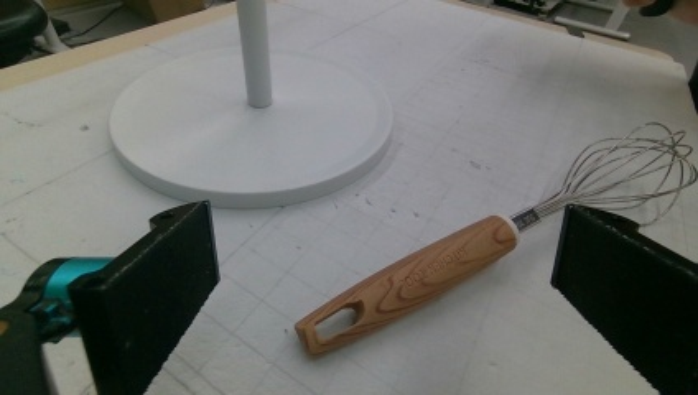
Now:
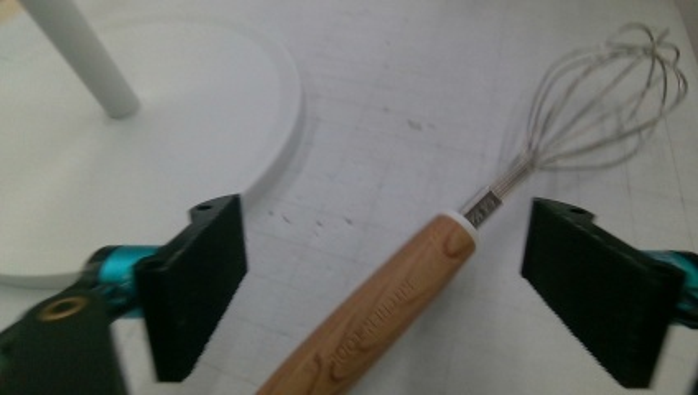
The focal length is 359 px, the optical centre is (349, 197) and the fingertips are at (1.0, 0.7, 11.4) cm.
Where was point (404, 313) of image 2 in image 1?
[458, 268]
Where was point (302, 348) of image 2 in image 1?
[378, 273]
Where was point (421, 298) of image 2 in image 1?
[472, 263]
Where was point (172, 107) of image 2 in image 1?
[295, 110]
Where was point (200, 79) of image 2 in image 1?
[318, 97]
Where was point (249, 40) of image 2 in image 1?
[358, 81]
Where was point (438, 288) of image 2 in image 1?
[485, 263]
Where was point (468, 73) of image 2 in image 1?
[522, 138]
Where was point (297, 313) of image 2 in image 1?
[369, 261]
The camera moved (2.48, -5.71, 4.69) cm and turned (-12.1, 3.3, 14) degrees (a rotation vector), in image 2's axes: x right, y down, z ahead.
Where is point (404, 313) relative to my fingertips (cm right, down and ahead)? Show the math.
Same point in image 1: (458, 268)
Lens distortion: small
With the camera's turn undone = (458, 268) rotated by (12.1, -3.3, -14) degrees = (439, 166)
Parallax in y = 166 − 313 = -147 px
Pixels from centre = 166 − 197 = -31 px
Depth = (focal length × move down − pixels from centre × move ahead) ÷ parallax = (359 × (-5.71) − (-31) × 4.69) ÷ (-147) = (-2049.89 − (-145.39)) ÷ (-147) = -1904.5 ÷ (-147) = 13.0 cm
Right of the camera = (x − centre x) × depth ÷ focal length = (404 − 349) × 13.0 ÷ 359 = 2.0 cm
Down from the camera = (y − centre y) × depth ÷ focal length = (313 − 197) × 13.0 ÷ 359 = 4.2 cm
Offset = (right, down, depth) − fingertips = (2.0, 4.2, 13.0) − (1.0, 0.7, 11.4) = (1.0, 3.5, 1.6) cm
Between the fingers? no
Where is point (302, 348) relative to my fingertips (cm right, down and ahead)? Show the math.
Same point in image 1: (378, 273)
Lens distortion: small
With the camera's turn undone = (378, 273) rotated by (12.1, -3.3, -14) degrees = (365, 190)
Parallax in y = 190 − 348 = -158 px
Pixels from centre = 190 − 197 = -7 px
Depth = (focal length × move down − pixels from centre × move ahead) ÷ parallax = (359 × (-5.71) − (-7) × 4.69) ÷ (-158) = (-2049.89 − (-32.83)) ÷ (-158) = -2017.06 ÷ (-158) = 12.8 cm
Right of the camera = (x − centre x) × depth ÷ focal length = (302 − 349) × 12.8 ÷ 359 = -1.7 cm
Down from the camera = (y − centre y) × depth ÷ focal length = (348 − 197) × 12.8 ÷ 359 = 5.4 cm
Offset = (right, down, depth) − fingertips = (-1.7, 5.4, 12.8) − (1.0, 0.7, 11.4) = (-2.7, 4.7, 1.4) cm
Between the fingers? no
